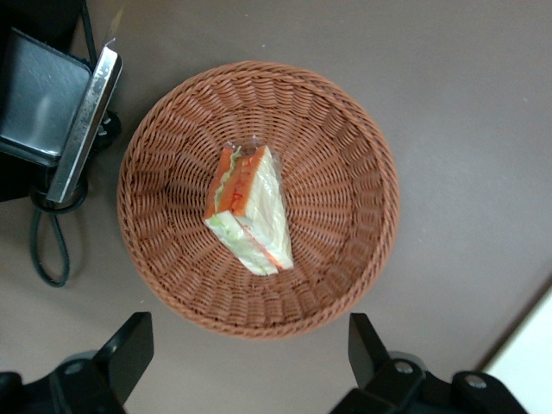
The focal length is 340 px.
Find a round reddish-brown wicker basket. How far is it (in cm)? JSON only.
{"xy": [338, 168], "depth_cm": 37.5}
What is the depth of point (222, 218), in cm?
27.0
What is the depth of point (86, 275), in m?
0.420
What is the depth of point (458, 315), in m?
0.429
